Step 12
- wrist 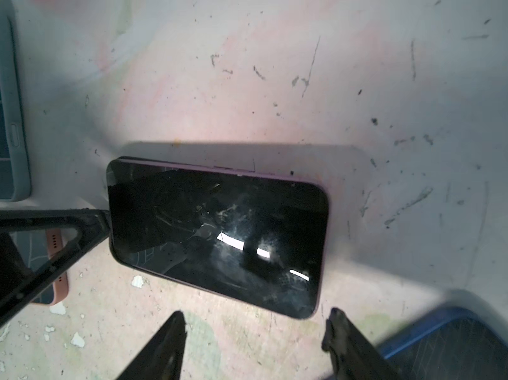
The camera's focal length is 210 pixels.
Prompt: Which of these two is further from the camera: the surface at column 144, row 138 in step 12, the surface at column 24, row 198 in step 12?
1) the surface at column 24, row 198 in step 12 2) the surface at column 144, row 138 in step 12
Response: 1)

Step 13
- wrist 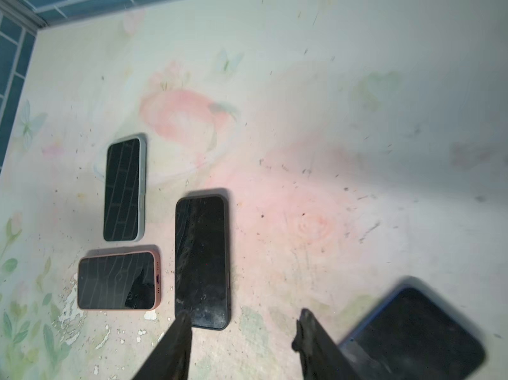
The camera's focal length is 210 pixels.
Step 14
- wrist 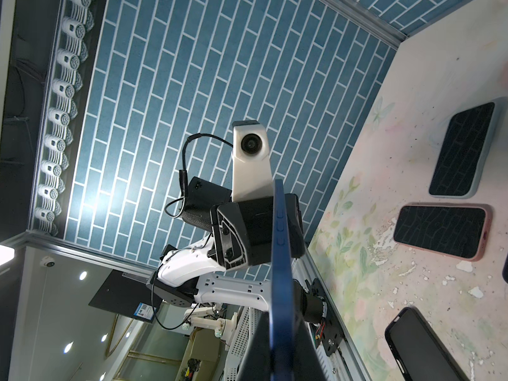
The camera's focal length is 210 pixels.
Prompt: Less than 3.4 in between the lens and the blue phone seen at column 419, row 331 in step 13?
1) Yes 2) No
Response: 2)

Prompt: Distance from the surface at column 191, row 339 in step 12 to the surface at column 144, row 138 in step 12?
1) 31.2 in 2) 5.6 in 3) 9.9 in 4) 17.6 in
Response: 2)

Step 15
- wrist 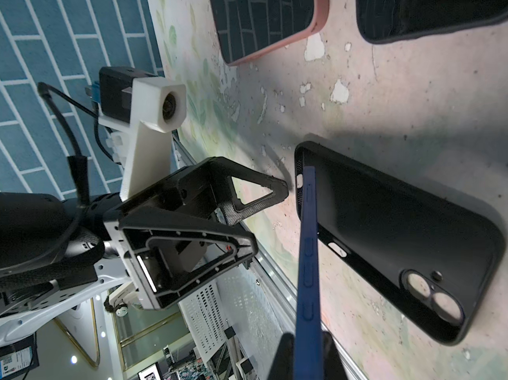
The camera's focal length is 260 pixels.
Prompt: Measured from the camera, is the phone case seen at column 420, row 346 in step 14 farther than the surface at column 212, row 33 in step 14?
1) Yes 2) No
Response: 2)

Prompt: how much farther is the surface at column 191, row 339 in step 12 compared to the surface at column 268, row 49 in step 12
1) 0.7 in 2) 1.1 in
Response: 2)

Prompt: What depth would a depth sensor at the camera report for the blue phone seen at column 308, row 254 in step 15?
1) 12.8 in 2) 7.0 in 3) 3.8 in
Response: 3)

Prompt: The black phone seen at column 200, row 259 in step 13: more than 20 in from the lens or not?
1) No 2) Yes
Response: 1)

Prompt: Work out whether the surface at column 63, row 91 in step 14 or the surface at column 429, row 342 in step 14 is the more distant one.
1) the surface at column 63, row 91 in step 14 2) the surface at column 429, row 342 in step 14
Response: 1)

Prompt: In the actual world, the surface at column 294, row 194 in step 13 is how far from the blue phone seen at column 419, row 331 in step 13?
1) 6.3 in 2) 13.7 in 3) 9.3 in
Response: 1)

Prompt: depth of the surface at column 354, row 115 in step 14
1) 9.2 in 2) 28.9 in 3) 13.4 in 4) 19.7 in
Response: 2)

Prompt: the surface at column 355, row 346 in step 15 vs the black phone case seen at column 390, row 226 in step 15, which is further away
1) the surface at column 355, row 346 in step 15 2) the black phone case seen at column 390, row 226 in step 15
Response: 1)

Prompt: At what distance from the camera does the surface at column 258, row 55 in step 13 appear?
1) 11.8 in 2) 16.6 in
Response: 1)

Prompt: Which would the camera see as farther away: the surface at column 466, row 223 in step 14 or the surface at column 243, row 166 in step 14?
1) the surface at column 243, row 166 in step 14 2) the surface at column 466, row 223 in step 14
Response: 2)

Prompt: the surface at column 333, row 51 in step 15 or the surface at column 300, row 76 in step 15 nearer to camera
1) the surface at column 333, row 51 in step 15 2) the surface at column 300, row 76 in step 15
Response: 1)

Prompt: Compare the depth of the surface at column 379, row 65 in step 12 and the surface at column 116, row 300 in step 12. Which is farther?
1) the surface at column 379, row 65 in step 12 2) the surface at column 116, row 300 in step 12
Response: 2)

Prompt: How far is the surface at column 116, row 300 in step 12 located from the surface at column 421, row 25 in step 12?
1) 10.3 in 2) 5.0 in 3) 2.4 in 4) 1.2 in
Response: 1)

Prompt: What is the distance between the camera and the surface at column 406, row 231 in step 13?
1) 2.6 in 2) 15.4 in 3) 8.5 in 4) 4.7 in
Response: 3)

